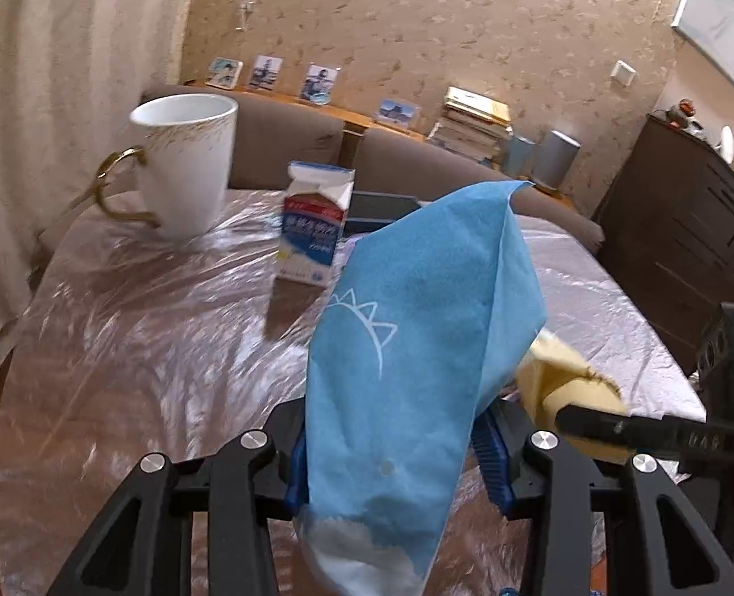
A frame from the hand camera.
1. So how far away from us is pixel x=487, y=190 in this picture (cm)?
10.4cm
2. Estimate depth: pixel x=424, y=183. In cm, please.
109.1cm
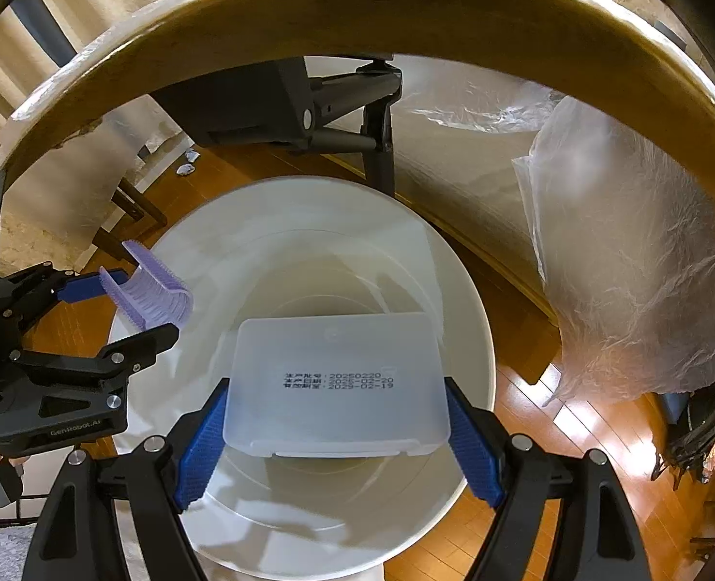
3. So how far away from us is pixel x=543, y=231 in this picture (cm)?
41.2cm
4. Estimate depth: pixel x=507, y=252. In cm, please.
55.4cm
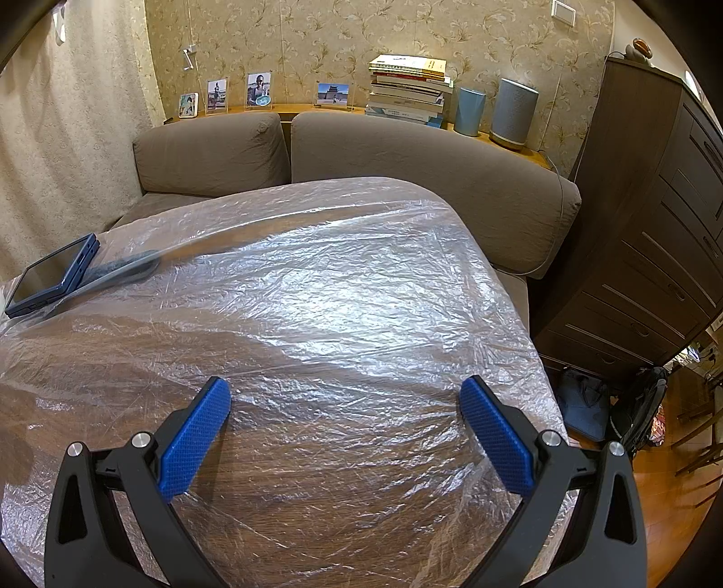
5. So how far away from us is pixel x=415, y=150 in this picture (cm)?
67.5cm
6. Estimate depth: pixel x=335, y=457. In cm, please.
10.1cm
